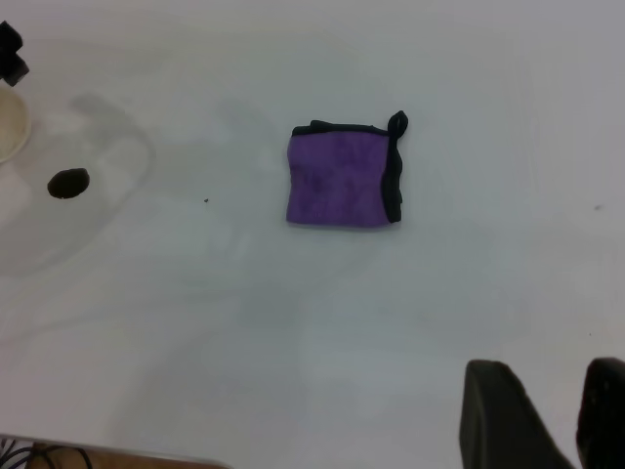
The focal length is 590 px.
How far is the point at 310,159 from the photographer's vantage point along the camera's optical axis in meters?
0.596

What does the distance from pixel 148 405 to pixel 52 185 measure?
271mm

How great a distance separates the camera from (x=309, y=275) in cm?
54.1

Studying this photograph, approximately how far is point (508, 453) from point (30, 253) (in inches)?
22.73

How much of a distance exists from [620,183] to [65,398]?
53.2 cm

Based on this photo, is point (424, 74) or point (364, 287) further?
point (424, 74)

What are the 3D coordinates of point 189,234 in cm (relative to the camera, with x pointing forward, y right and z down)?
(57.6, -11.4, -0.5)

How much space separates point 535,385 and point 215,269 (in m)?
0.291

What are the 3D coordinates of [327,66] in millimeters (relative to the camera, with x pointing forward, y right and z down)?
(679, 23, -197)

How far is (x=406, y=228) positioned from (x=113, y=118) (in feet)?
1.150

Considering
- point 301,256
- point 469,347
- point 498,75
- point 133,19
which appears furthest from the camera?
point 133,19

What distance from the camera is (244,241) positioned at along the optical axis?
56.5 centimetres

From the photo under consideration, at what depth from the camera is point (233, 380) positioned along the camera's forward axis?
1.624 ft

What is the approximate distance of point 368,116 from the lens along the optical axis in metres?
0.634

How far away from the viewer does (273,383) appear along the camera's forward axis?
49.0cm

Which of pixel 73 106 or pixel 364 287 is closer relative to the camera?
pixel 364 287

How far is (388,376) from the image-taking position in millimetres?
484

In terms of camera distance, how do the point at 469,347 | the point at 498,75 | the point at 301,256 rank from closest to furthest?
the point at 469,347 → the point at 301,256 → the point at 498,75

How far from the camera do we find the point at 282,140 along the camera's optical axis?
62.8cm

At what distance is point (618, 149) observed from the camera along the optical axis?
58.3 centimetres

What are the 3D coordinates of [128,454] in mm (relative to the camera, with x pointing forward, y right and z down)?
(473, -141, 170)

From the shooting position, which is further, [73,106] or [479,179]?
[73,106]

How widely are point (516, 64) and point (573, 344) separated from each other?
0.323m
